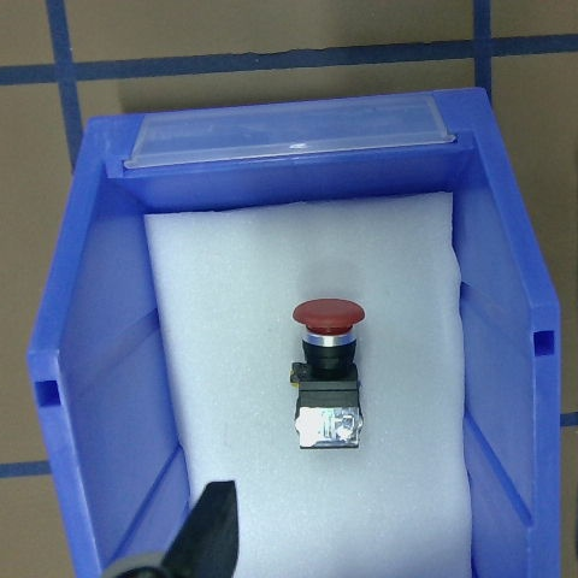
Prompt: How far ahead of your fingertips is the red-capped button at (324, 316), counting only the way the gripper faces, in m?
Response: 0.132 m

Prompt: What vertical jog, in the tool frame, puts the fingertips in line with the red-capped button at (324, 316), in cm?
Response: up: 3.0 cm

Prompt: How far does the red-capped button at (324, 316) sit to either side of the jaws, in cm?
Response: left: 3.7 cm

